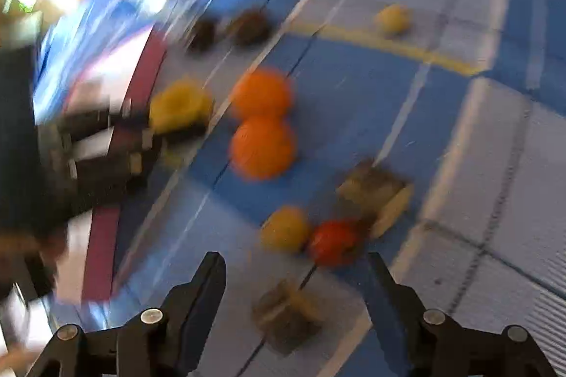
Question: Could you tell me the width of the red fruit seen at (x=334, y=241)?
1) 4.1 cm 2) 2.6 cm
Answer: 2) 2.6 cm

